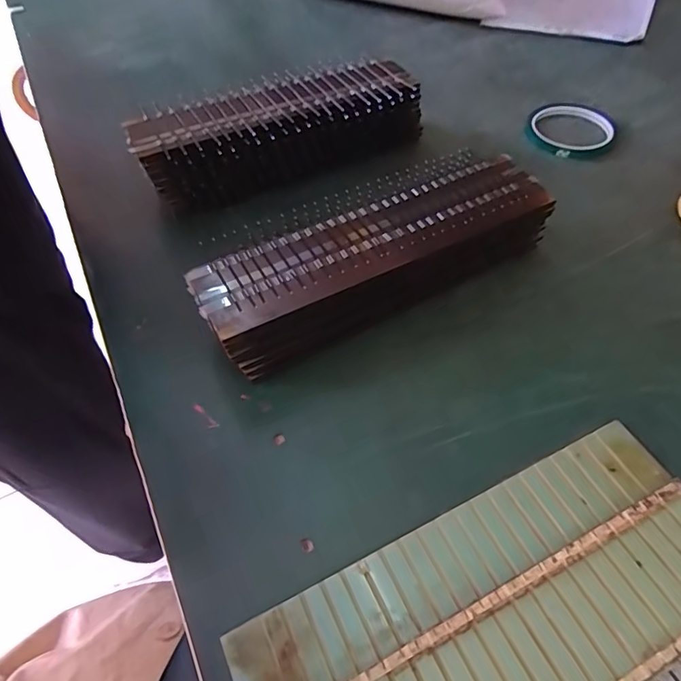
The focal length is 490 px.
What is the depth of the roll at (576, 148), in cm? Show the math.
Edges: (525, 128), (616, 132)
Physical size ~ 9.7 cm
Size in the image = sqrt((616 - 525)**2 + (132 - 128)**2) = 91 px
Depth = focal length * physical size / size in the image = 490 * 9.7 / 91 = 52.2 cm
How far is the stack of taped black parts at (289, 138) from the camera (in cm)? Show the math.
Edges: (143, 170), (420, 89)
Physical size ~ 27.8 cm
Size in the image = sqrt((420 - 143)**2 + (170 - 89)**2) = 289 px
Depth = focal length * physical size / size in the image = 490 * 27.8 / 289 = 47.1 cm
